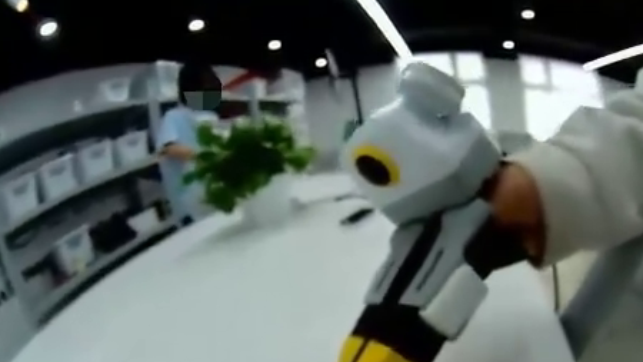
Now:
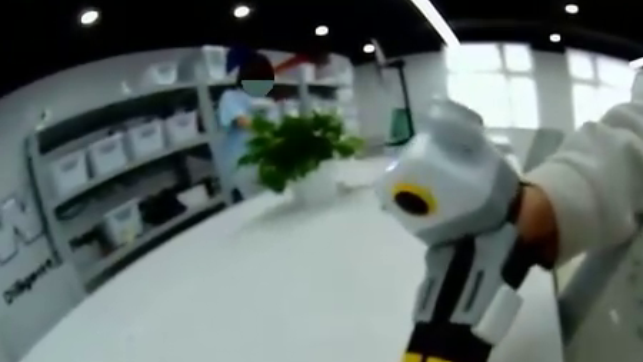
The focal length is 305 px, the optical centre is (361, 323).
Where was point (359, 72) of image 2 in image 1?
[311, 87]
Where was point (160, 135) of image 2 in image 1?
[110, 155]
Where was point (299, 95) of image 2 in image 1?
[249, 111]
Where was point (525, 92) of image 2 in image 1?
[477, 100]
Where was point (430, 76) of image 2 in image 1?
[383, 88]
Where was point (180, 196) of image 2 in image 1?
[131, 221]
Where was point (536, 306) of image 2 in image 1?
[540, 330]
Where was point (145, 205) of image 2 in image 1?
[95, 231]
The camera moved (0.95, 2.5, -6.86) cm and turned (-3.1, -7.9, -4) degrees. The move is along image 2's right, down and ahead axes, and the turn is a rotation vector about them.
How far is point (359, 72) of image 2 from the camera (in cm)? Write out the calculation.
In image 1: (311, 87)
Lens distortion: too large to triangulate
Depth ≈ 356.8 cm
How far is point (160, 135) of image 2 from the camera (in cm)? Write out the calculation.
In image 1: (110, 155)
Lens distortion: too large to triangulate
Depth ≈ 150.6 cm
